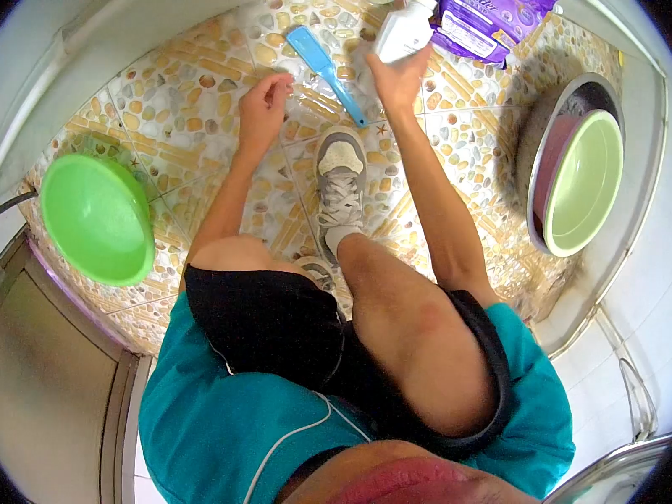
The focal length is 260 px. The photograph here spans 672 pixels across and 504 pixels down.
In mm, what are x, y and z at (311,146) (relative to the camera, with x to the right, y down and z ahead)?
(-47, -208, 479)

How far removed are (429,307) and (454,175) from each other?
47.0 cm

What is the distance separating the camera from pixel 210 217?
33.5cm

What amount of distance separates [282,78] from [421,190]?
0.270 m

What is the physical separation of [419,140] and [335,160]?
0.175 m

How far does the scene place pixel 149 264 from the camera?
43.7 cm

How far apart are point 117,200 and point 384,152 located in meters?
0.586

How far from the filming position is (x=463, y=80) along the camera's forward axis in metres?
0.402

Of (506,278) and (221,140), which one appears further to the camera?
(506,278)

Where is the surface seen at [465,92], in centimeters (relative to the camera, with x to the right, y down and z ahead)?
(27.9, -33.7, 42.1)

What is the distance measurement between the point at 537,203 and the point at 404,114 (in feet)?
1.463

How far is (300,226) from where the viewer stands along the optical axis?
592 millimetres

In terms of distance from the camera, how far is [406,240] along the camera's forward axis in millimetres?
659

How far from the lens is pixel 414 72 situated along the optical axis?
0.295 meters

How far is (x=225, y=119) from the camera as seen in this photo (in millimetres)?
408

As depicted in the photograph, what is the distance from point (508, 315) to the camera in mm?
222

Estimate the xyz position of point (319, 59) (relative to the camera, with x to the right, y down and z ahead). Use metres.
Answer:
(-0.024, -0.317, 0.338)

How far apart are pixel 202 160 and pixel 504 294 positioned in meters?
1.163

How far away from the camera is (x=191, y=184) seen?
0.481 m
